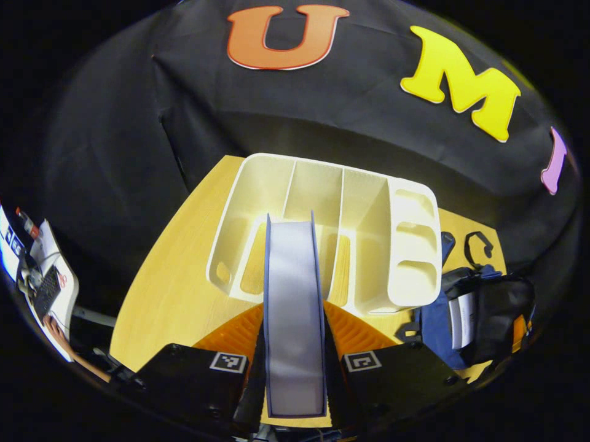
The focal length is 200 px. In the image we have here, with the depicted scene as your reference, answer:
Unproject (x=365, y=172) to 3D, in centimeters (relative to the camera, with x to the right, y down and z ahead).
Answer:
(11.5, -9.0, 29.6)

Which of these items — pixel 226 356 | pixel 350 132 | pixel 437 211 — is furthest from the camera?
pixel 350 132

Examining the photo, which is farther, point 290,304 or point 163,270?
point 163,270

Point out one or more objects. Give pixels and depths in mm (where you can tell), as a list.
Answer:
- book (294, 307): 116 mm
- schoolbag (476, 307)
- white bookshelf (335, 227)

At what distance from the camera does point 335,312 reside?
11.8cm

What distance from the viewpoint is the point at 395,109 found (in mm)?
341

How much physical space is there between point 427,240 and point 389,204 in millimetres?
96

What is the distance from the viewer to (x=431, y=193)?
0.940ft

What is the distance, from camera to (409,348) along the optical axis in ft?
0.195

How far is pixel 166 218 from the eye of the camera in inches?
28.22

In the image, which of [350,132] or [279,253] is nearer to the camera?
[279,253]

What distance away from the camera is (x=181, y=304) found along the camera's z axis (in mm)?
298

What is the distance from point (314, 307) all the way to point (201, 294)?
0.293 metres

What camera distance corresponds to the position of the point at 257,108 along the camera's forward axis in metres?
0.423

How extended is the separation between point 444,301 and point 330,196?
0.362 meters

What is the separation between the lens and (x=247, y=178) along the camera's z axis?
31.8 centimetres

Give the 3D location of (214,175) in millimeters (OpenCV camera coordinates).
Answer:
(-239, -153, 531)

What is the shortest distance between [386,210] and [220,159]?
0.573m
